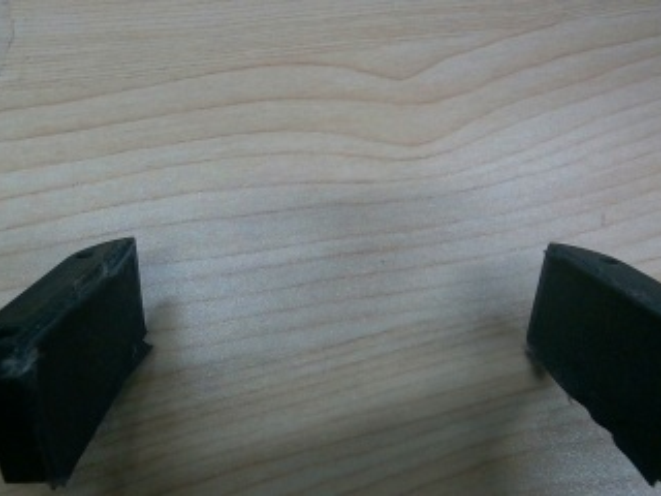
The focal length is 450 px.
What distance is the point at (517,178) from the camera at? Use cm. Answer: 12.5 cm
Tell me the distance from the camera to the point at (643,435). Use cm. Answer: 7.0 cm
Say the depth of the point at (583,306). Use cm. Answer: 8.0 cm
Please report the distance between the lens and the point at (529,441). Use cm. Answer: 9.6 cm
